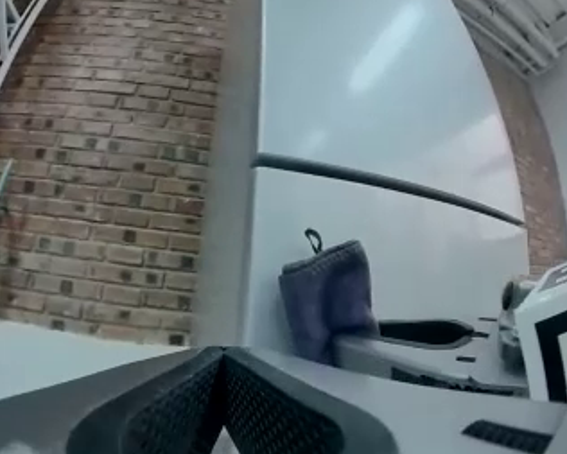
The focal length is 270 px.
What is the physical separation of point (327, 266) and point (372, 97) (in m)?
0.231

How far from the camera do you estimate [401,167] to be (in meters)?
0.300

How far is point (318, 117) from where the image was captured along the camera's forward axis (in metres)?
0.270

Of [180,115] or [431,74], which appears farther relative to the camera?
[180,115]

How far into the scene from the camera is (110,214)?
0.710 m

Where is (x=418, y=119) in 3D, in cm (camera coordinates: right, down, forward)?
(18.0, -13.6, 33.7)

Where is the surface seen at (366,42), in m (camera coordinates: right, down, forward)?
(0.126, -0.250, 0.336)

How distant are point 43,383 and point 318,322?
86.8 cm

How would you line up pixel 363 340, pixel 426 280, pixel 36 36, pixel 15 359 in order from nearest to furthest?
pixel 363 340, pixel 426 280, pixel 15 359, pixel 36 36

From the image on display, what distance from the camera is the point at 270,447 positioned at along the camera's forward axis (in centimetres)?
8.0

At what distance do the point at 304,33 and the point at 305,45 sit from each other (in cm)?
2.3

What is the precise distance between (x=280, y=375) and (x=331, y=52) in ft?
1.121

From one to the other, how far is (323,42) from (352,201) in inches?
8.04

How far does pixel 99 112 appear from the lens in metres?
0.737

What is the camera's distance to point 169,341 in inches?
28.40

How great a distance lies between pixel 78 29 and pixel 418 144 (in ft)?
4.145

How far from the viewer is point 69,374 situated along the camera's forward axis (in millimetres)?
572

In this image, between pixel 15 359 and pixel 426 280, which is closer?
pixel 426 280

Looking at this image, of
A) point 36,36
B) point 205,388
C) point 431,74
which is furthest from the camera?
point 36,36

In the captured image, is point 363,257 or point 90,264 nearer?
point 363,257

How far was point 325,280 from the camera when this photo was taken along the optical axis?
0.605ft

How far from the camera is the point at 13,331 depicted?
528 mm

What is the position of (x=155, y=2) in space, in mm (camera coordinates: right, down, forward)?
(-508, -994, 883)
